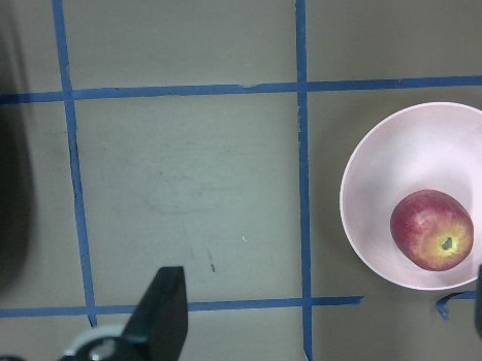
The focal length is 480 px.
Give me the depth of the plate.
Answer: I'd say 504 mm.
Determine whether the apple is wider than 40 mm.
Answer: yes
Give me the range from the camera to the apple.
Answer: Close to 450 mm.
